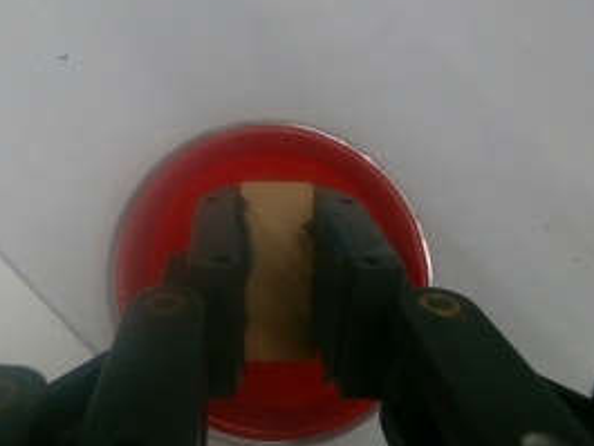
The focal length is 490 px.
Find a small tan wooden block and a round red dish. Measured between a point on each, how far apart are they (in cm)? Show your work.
Small tan wooden block: pixel (279, 200), depth ~ 9.6 cm
Round red dish: pixel (285, 409), depth ~ 11.2 cm
Offset in the image plane ~ 4.8 cm
Depth offset = 11.2 - 9.6 = 1.6 cm
Straight-line distance = sqrt(offset in the image plane**2 + depth offset**2) = sqrt(4.8**2 + 1.6**2) = 5.1 cm
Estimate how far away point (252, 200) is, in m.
0.096
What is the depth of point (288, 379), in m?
0.113
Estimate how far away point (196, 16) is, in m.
0.147
